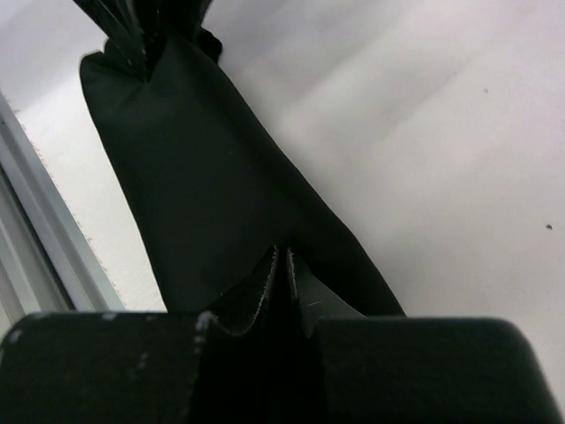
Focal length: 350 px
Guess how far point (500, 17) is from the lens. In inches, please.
The camera is 8.3 in from point (500, 17).
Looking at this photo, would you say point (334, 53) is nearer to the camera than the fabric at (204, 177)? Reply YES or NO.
NO
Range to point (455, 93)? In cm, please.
19.9 cm.
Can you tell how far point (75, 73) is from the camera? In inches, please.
10.2 in, roughly.
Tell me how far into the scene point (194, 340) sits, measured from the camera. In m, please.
I'd say 0.036 m.
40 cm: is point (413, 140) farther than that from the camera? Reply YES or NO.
NO
